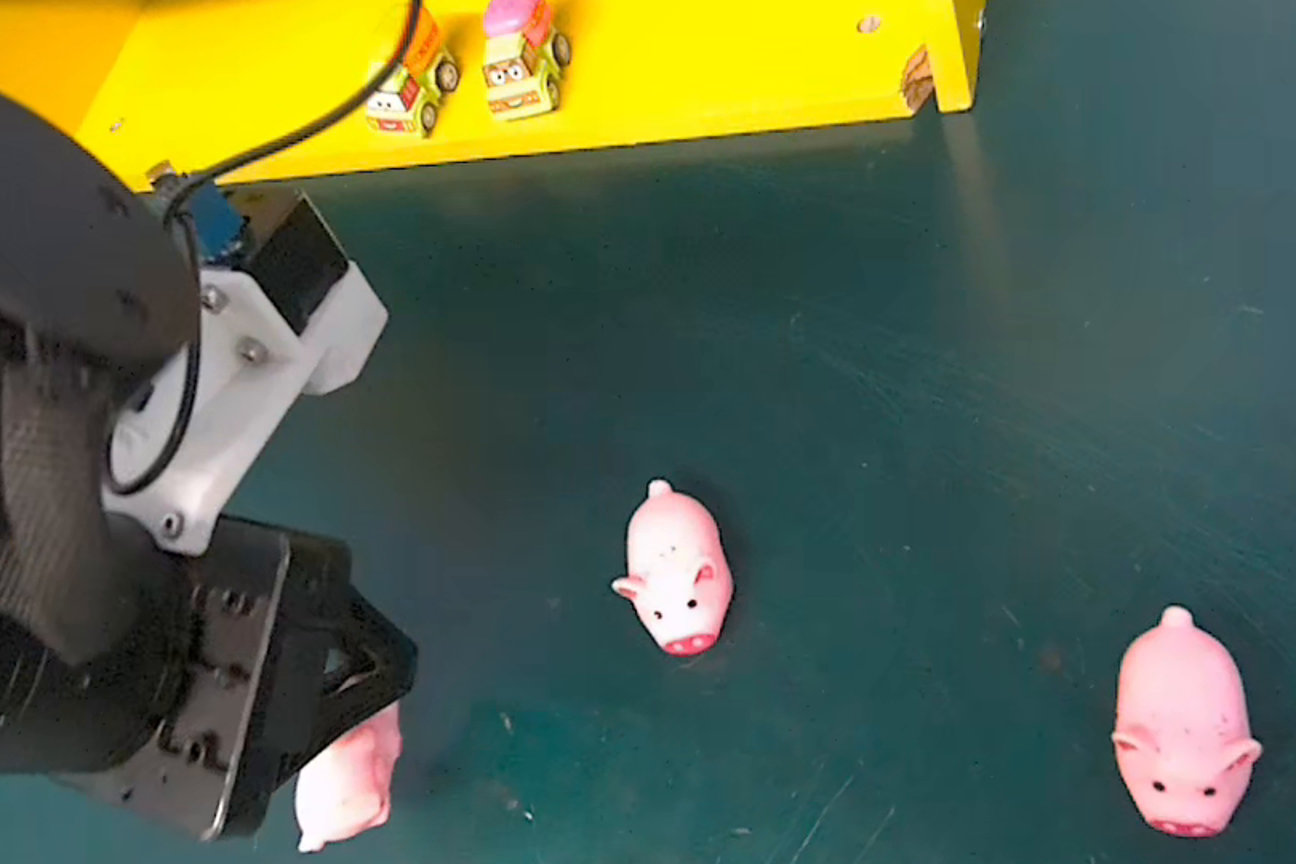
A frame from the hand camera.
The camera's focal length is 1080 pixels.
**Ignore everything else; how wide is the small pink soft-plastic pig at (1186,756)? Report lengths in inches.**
1.3 inches

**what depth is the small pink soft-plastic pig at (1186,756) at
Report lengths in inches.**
10.5 inches

